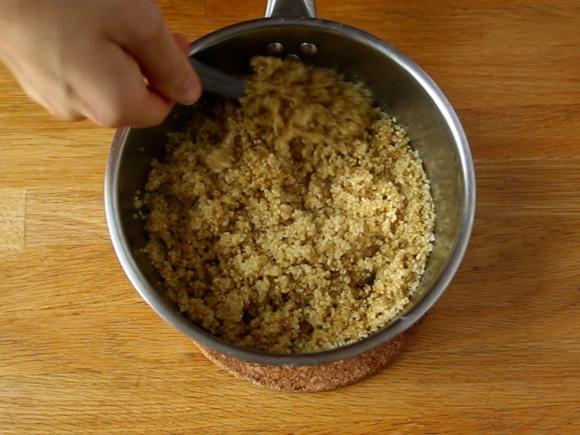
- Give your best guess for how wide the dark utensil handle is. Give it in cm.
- 1.5 cm.
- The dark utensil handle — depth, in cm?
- 56.1 cm.
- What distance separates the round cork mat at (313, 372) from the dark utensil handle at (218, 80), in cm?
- 20.4 cm.
